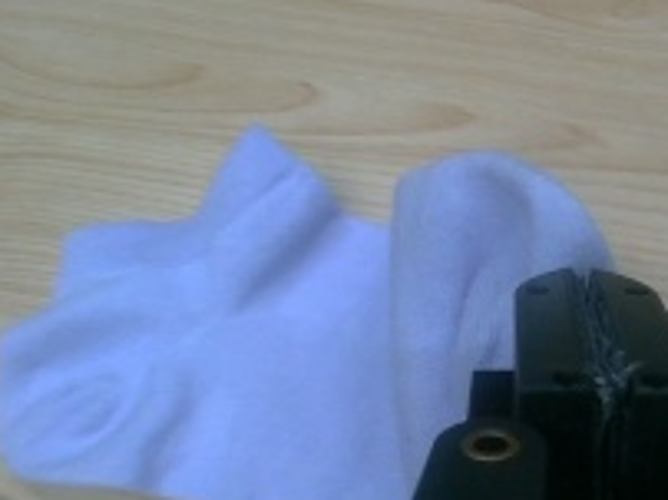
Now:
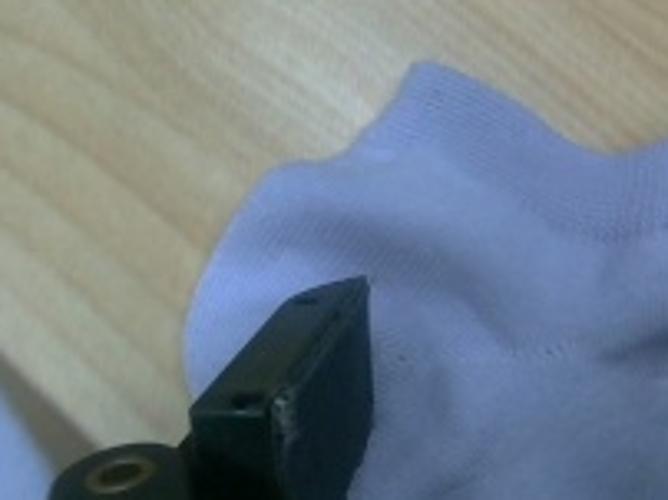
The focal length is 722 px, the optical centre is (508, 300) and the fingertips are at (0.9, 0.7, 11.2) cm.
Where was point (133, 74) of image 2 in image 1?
out of view
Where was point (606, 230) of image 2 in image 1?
[199, 249]
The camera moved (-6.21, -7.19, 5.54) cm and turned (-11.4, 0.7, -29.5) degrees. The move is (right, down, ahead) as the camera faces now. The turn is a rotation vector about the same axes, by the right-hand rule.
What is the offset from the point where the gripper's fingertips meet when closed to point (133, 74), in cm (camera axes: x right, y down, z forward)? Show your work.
In image 1: out of view, so can't triangulate
Estimated depth ≈ 11.8 cm
Right of the camera = (x - centre x) × depth / focal length = (133 - 508) × 11.8 / 722 = -6.1 cm
Down from the camera = (y - centre y) × depth / focal length = (74 - 300) × 11.8 / 722 = -3.7 cm
From the fingertips = (right, down, depth) - fingertips = (-6.1, -3.7, 11.8) - (0.9, 0.7, 11.2) = (-7.0, -4.4, 0.6) cm
Between the fingers? no
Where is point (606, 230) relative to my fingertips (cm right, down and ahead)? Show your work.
In image 1: (199, 249)
Lens distortion: small
Corrected for the turn = (199, 249) rotated by (11.4, -0.7, 29.5) degrees = (278, -54)
Parallax in x = 278 - 606 = -328 px
Pixels from centre = 278 - 508 = -230 px
Depth = (focal length × move right - pixels from centre × move ahead) / parallax = (722 × (-6.21) - (-230) × 5.54) / (-328) = (-4483.62 - (-1274.2)) / (-328) = -3209.42 / (-328) = 9.8 cm
Right of the camera = (x - centre x) × depth / focal length = (606 - 508) × 9.8 / 722 = 1.3 cm
Down from the camera = (y - centre y) × depth / focal length = (230 - 300) × 9.8 / 722 = -1.0 cm
From the fingertips = (right, down, depth) - fingertips = (1.3, -1.0, 9.8) - (0.9, 0.7, 11.2) = (0.4, -1.7, -1.4) cm
Between the fingers? no
